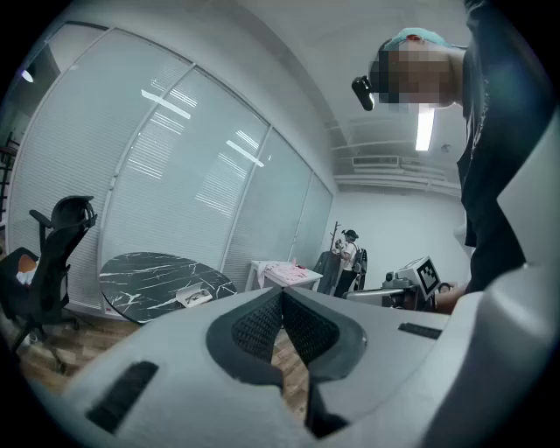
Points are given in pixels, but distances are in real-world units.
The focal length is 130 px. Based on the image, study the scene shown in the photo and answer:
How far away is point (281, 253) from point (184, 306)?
1.50 metres

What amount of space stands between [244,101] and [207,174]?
933mm

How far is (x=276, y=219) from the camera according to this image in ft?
5.63

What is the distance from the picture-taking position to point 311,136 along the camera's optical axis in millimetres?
2012

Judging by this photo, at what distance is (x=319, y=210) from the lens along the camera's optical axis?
8.270 ft

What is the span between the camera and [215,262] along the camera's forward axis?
1.20 m

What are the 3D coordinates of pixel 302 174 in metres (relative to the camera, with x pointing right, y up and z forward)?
(0.344, 0.751, 1.986)

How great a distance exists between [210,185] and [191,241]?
0.52m

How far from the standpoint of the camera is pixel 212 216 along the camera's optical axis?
1.13m

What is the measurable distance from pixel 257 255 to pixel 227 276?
0.43 metres

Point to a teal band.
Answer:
(421, 33)

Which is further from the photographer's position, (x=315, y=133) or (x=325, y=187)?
(x=325, y=187)

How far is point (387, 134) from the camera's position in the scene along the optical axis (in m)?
1.79

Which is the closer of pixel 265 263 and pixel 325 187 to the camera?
pixel 265 263

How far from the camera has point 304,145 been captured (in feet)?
6.33

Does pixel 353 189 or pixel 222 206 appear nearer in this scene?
pixel 222 206

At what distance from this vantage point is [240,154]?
1230 millimetres

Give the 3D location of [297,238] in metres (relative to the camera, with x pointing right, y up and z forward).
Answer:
(0.268, -0.257, 2.094)
